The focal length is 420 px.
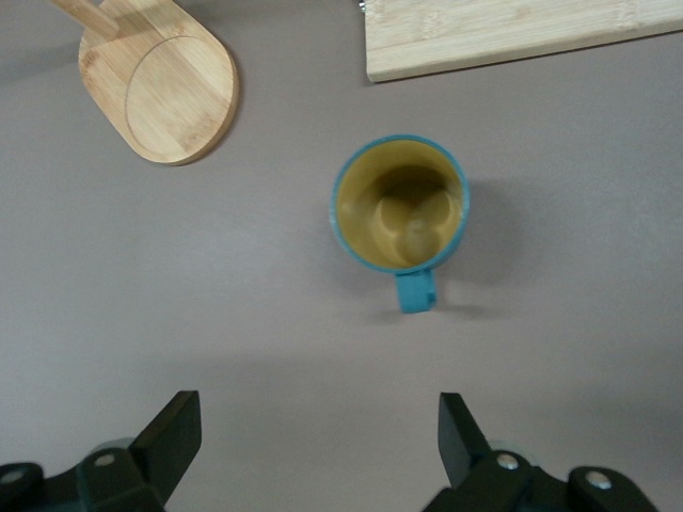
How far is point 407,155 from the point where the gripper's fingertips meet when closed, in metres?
0.18

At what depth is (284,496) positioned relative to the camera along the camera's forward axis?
1.178ft

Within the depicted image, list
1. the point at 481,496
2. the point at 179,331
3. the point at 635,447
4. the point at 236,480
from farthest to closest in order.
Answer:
the point at 179,331 > the point at 236,480 > the point at 635,447 > the point at 481,496

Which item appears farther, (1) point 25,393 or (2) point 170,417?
(1) point 25,393

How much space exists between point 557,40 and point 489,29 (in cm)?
5.0

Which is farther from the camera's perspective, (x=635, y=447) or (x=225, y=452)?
(x=225, y=452)

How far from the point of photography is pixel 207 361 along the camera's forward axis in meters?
0.39

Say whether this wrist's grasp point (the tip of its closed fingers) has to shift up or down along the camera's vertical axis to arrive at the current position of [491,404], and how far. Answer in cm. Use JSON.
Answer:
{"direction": "down", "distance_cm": 4.8}

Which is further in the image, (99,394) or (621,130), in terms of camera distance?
(99,394)

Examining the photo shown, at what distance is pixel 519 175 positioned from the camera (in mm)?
319

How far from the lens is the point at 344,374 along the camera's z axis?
35.0cm

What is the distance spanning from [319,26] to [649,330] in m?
0.36

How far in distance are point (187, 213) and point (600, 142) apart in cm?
36.1

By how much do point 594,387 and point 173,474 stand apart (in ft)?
0.95

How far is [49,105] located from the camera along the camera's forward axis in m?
0.47

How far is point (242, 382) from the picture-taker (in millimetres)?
377

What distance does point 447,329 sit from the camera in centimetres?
32.9

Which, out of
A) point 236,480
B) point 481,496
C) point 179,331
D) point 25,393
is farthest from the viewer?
point 25,393

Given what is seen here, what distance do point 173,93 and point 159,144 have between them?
2.06 inches

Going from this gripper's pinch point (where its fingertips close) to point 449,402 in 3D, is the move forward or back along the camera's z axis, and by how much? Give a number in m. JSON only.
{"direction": "back", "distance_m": 0.024}

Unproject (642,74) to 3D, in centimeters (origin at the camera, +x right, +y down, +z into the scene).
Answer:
(21.7, -13.6, 29.8)

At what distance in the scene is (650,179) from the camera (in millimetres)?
293

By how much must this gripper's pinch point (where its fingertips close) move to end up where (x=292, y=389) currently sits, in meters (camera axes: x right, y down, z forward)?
(-0.035, 0.051, 0.198)

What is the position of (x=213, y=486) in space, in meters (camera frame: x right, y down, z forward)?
(-0.121, 0.209, 0.379)

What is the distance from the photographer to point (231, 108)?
387mm

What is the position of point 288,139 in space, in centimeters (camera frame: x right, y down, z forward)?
(-5.1, -11.1, 37.8)

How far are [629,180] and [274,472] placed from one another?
1.209 feet
